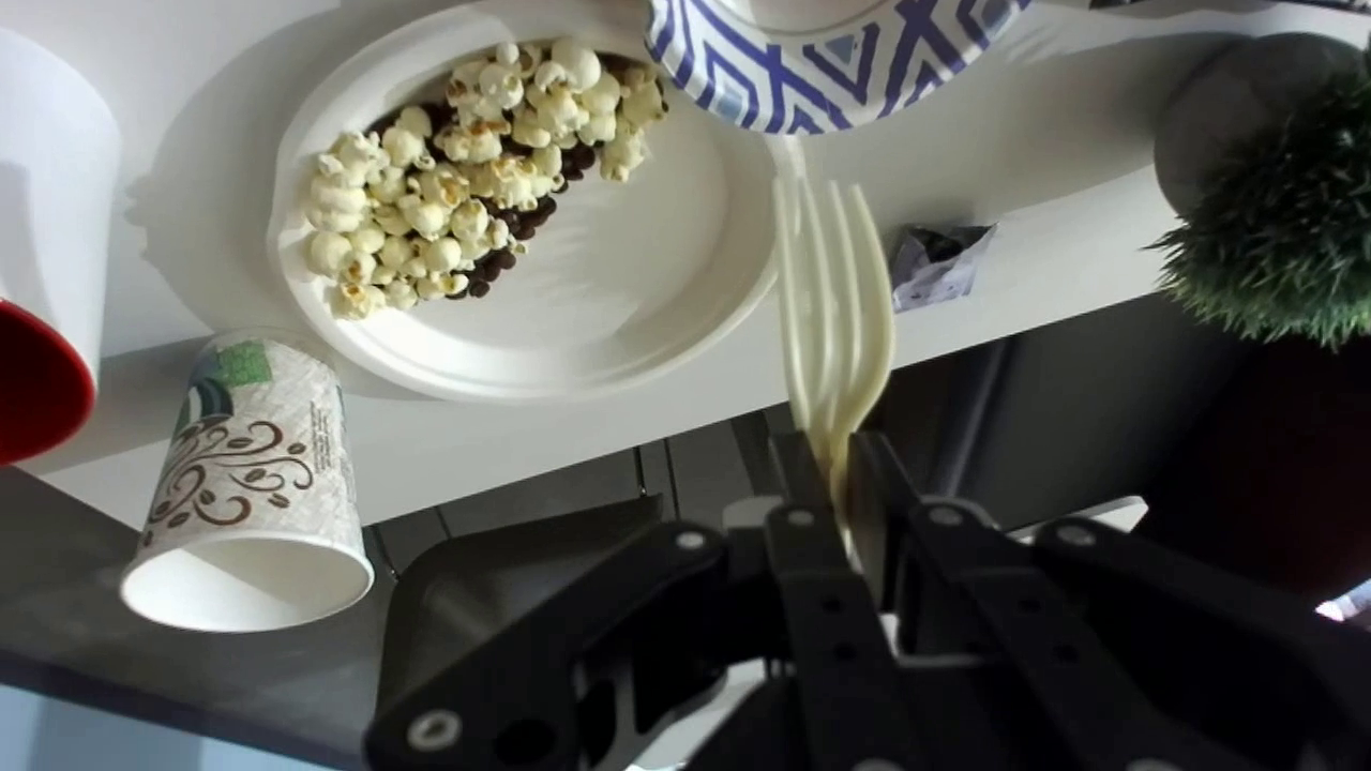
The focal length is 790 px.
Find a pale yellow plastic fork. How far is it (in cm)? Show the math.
Location: (842, 311)
Edge pixels: (783, 349), (893, 341)
Span in pixels = √((893 − 783)² + (349 − 341)²) = 110 px
Real span ≈ 2.4 cm
Depth = focal length × real span / span in pixels = 790 × 2.4 / 110 = 17.2 cm
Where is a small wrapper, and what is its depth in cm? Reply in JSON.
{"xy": [940, 267], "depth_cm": 41.4}
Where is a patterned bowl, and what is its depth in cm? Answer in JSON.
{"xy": [837, 75], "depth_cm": 29.7}
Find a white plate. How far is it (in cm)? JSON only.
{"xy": [654, 257], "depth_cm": 38.2}
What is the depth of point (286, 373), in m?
0.345
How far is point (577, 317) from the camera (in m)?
0.403
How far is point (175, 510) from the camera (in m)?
0.293
